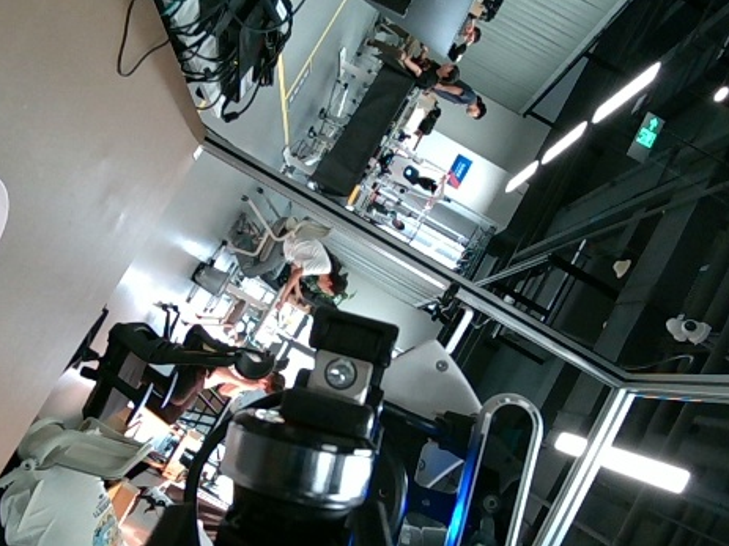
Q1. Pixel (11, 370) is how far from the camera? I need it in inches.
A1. Depth: 44.1 inches.

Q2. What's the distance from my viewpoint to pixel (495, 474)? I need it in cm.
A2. Approximately 31.0 centimeters.

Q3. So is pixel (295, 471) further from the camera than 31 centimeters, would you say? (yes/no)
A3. no

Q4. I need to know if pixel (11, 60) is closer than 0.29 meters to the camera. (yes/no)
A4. no

